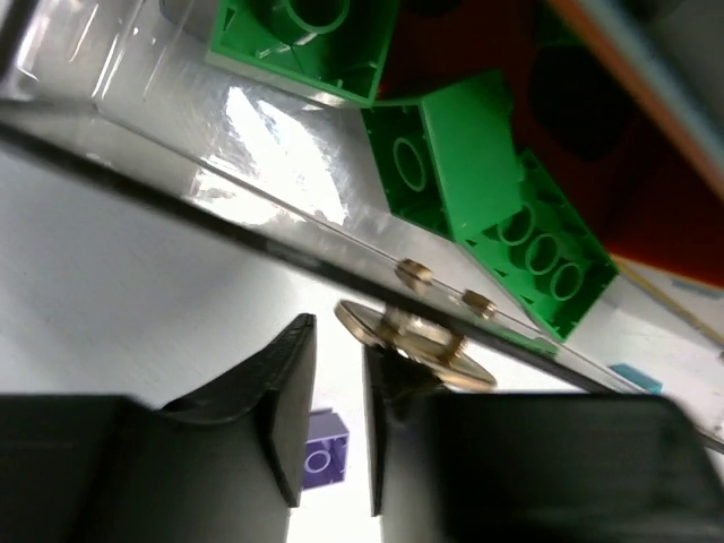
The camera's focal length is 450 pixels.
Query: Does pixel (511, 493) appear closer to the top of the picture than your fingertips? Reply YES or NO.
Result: NO
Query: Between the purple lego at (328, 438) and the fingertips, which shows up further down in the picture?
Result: the purple lego at (328, 438)
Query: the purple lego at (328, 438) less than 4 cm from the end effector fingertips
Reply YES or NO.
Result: NO
